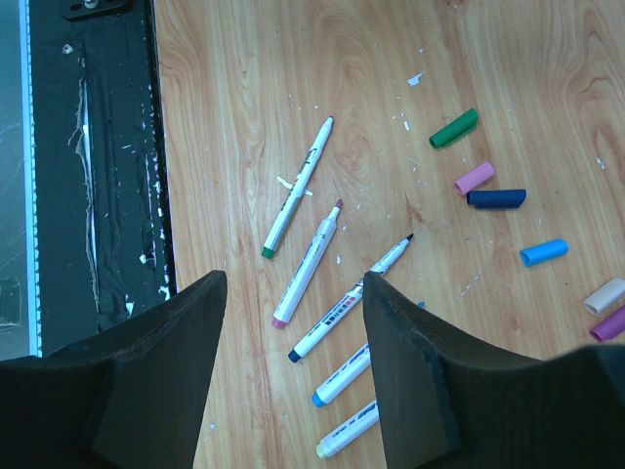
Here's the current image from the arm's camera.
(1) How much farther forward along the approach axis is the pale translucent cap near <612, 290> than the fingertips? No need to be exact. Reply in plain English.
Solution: Around 6 centimeters to go.
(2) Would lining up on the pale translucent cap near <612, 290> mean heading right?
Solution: yes
